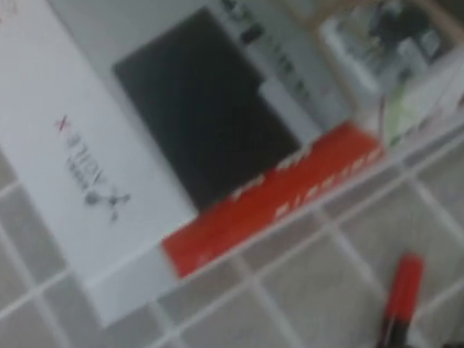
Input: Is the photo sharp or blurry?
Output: The photo is blurry, with soft edges and smeared print.
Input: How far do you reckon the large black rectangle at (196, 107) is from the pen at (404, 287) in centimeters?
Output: 11.3 centimeters
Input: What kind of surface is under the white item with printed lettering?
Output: A grey tiled surface
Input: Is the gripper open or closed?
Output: It can't be determined, because the gripper isn't clearly visible in the photo.
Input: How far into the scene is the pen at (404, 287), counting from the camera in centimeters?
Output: 26.8 centimeters
